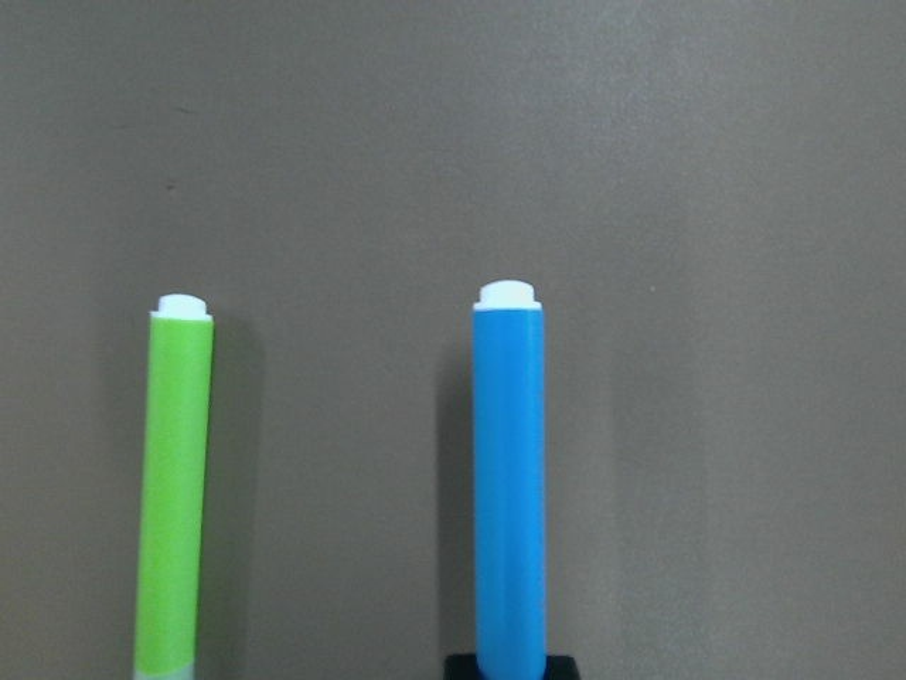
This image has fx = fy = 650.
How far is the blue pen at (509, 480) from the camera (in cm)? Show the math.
Physical size ≈ 1.6 cm
Edge pixels: (474, 480), (542, 480)
Apparent size = 542 - 474 = 68 px
Distance = focal length * physical size / apparent size = 650 * 1.6 / 68 = 15.3 cm
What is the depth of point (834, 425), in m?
0.186
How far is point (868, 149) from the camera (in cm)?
18.6
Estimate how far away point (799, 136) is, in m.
0.187
